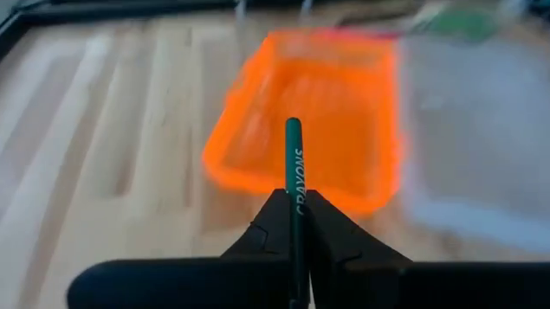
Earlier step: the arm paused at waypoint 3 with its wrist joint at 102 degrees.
Input: Could you estimate how far the surface at (527,206) is from the camera? In centimetres, please.
Output: 21.3 centimeters from the camera.
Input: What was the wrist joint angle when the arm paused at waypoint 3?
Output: The wrist joint was at 102 degrees.
Input: Is it more than 8.2 centimeters from the camera to the surface at (239,222)?
Output: yes
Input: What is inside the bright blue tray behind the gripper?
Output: The tray is orange, not blue.
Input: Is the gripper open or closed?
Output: The gripper is closed on the object it is holding.
Input: In terms of depth, which comes first from the camera: the surface at (464,249) or the surface at (365,151)?
Output: That would be the surface at (464,249).
Input: am i right that the dark green pencil located at (294,155) is further from camera than the surface at (174,99)
Output: no
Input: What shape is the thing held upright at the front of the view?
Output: It is long, thin and straight, like a stick.
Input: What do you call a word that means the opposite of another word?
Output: An antonym.
